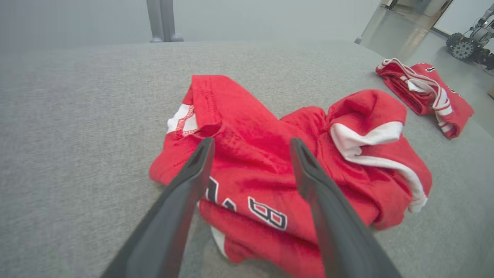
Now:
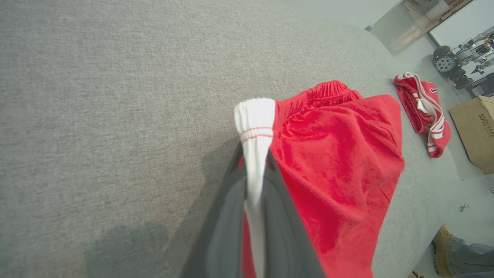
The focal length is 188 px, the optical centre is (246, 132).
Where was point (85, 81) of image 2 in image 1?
[43, 128]
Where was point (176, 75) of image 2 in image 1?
[121, 111]
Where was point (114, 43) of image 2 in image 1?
[72, 98]
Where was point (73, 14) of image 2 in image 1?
[46, 85]
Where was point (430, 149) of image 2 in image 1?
[444, 129]
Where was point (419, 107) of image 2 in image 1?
[411, 88]
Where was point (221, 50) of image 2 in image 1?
[168, 85]
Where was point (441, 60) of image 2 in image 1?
[457, 48]
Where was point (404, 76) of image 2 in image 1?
[383, 64]
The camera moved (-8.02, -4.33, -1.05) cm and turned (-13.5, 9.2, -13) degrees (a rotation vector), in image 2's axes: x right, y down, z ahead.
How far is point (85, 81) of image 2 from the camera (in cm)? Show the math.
Same point in image 1: (43, 128)
Lens distortion: too large to triangulate
Depth by eye ≈ 12.9 cm
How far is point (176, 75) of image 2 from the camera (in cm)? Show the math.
Same point in image 1: (121, 111)
Lens distortion: small
With the camera's turn undone = (121, 111) rotated by (13.5, -9.2, 13) degrees = (74, 19)
Disparity in x = 74 − 176 = -102 px
Pixels from centre = 74 − 246 = -172 px
Depth = (focal length × move right − pixels from centre × move ahead) / disparity = (188 × (-8.02) − (-172) × (-1.05)) / (-102) = (-1507.76 − 180.6) / (-102) = -1688.36 / (-102) = 16.6 cm
